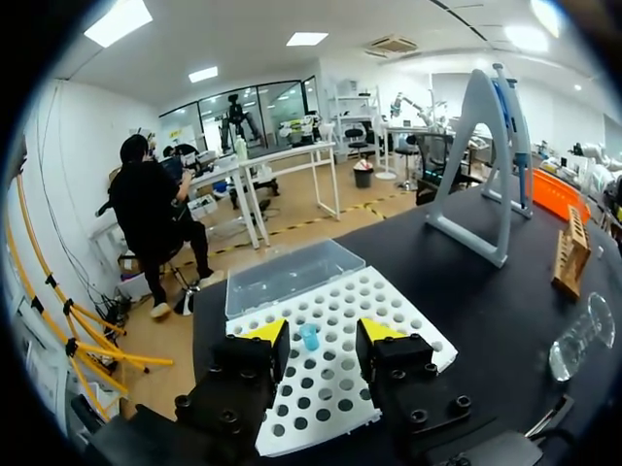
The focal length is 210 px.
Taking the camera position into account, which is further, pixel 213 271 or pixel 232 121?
pixel 232 121

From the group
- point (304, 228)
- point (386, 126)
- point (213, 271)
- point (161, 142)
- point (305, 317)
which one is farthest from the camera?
point (161, 142)

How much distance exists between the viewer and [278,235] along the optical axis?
1.893 m

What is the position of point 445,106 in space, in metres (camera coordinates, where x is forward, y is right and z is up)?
(2.430, 2.092, 2.309)

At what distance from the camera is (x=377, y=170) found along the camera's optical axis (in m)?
3.311

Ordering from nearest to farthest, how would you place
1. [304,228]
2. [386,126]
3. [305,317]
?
[305,317] < [304,228] < [386,126]

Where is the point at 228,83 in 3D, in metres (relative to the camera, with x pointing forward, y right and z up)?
(3.688, -2.365, 4.108)

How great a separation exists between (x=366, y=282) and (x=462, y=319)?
12.7cm

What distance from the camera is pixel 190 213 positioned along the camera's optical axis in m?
2.578

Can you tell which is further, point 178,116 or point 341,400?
point 178,116

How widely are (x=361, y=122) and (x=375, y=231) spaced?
4.791 meters

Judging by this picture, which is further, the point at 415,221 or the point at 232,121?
the point at 232,121

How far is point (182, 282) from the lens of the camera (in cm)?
128.5

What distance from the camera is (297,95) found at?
181.49 inches

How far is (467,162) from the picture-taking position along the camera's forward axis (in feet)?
6.804

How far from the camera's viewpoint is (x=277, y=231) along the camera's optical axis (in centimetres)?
196.3

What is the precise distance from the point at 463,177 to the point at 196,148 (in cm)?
558.1

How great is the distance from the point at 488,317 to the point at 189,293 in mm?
1677

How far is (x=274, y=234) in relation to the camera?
1.928m

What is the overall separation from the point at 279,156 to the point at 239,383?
1.584 metres

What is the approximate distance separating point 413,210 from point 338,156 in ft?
12.884

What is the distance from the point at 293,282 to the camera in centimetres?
21.5

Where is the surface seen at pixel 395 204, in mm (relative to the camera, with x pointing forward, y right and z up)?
(2150, 813, 428)
